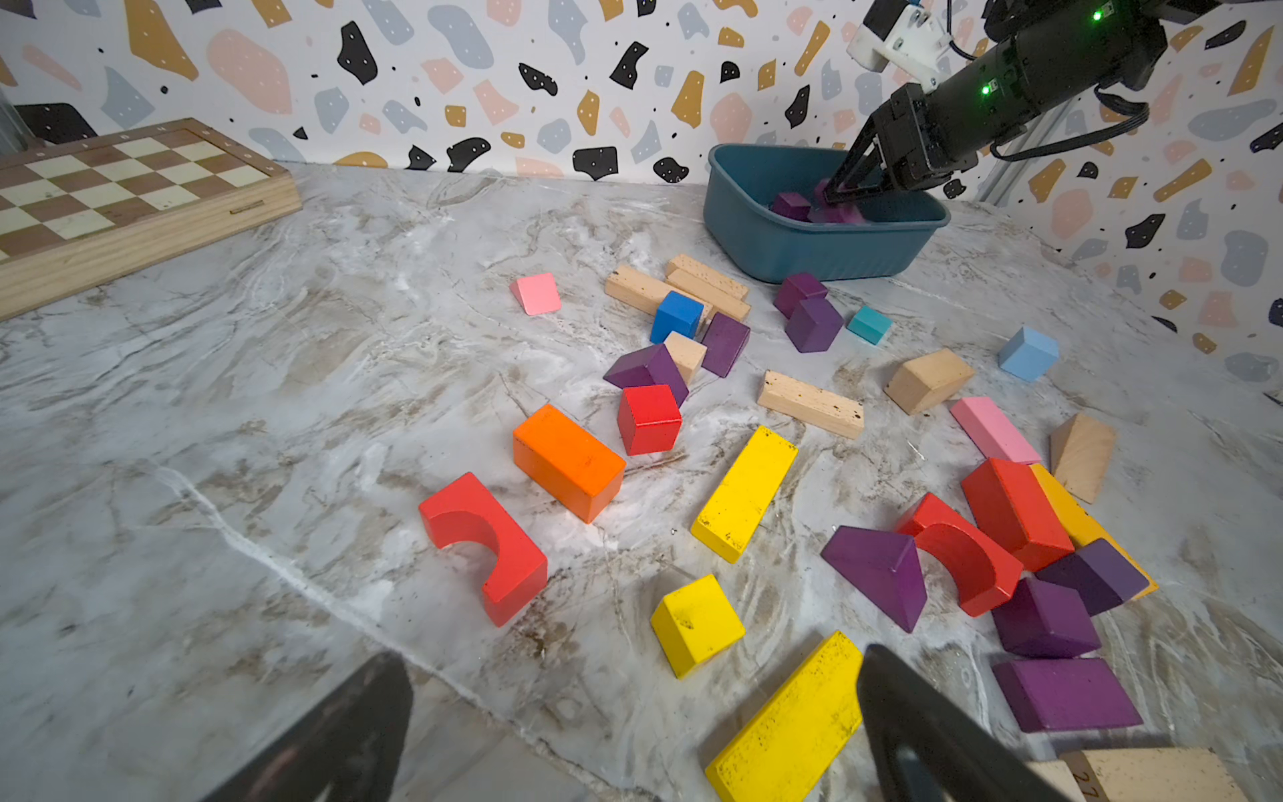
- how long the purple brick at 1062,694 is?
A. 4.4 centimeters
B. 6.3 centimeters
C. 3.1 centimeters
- B. 6.3 centimeters
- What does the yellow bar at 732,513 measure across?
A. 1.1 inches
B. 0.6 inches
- A. 1.1 inches
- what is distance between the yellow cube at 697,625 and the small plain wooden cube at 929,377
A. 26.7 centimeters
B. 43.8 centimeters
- A. 26.7 centimeters
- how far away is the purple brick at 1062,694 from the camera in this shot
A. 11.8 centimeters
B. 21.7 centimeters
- B. 21.7 centimeters
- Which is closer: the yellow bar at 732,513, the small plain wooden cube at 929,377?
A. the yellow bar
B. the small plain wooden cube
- A. the yellow bar
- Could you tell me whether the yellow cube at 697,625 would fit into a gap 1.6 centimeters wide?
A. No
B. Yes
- A. No
